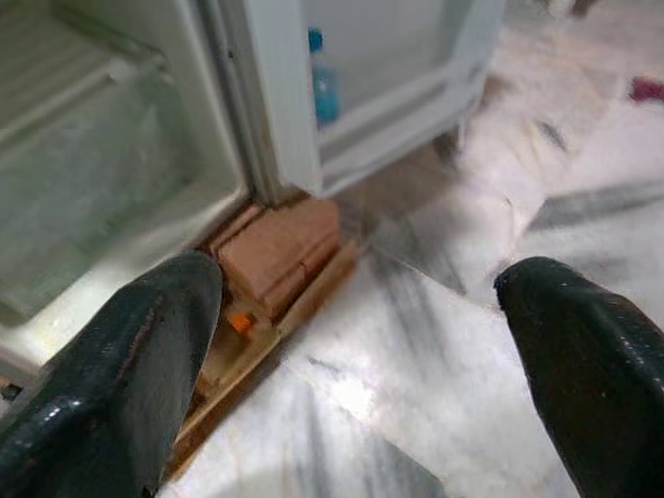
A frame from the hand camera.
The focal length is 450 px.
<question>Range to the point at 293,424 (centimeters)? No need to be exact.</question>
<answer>78 centimeters or so.</answer>
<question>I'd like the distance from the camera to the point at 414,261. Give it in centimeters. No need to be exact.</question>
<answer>The depth is 95 centimeters.</answer>
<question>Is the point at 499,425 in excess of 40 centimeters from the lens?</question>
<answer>Yes</answer>
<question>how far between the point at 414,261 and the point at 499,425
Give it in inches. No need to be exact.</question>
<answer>14 inches or so.</answer>
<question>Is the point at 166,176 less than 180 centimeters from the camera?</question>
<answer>Yes</answer>
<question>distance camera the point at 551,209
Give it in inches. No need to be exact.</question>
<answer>The depth is 40 inches.</answer>
